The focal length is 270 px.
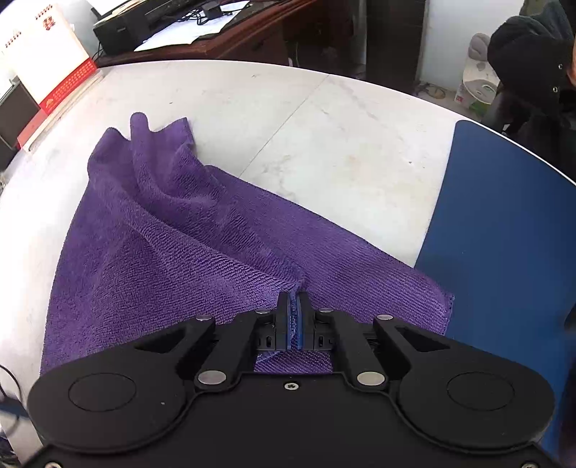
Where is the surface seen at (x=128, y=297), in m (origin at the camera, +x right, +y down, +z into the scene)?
(-0.124, 0.044, 0.174)

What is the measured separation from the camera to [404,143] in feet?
0.71

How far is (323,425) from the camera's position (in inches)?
1.73

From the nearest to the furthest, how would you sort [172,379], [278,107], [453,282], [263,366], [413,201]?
[172,379] → [263,366] → [453,282] → [413,201] → [278,107]

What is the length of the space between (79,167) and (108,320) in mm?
261

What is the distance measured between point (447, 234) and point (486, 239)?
3.6 cm

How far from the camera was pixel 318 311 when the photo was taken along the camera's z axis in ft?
0.35

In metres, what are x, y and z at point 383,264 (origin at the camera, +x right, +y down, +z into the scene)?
(0.060, 0.016, 0.168)

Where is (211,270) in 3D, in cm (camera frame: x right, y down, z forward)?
(-4.9, 1.9, 15.9)

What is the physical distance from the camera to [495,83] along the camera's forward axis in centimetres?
101.1

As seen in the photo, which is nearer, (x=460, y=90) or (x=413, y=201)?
(x=413, y=201)

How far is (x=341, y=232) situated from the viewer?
0.608ft

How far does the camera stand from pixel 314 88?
0.881 ft

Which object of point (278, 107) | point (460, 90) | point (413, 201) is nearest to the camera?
point (413, 201)

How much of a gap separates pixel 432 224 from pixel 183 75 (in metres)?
0.40

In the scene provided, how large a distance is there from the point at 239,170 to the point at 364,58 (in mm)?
1661

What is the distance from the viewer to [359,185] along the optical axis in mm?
204

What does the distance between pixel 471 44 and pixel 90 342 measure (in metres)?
1.76

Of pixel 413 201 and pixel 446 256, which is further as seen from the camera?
pixel 413 201

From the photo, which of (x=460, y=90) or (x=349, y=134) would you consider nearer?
(x=349, y=134)

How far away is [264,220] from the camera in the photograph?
199mm

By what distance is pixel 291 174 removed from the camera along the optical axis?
217 mm

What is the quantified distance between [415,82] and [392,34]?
35.1 centimetres
